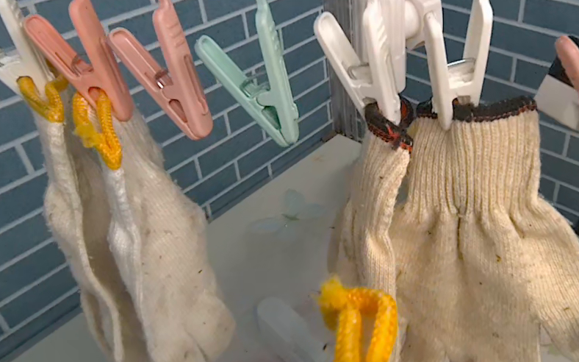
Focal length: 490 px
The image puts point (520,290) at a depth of 8.7 in.
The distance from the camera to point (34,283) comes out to 26.0 in.
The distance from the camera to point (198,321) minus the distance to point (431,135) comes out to 4.4 in.
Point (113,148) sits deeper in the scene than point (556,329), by 2.0 in.
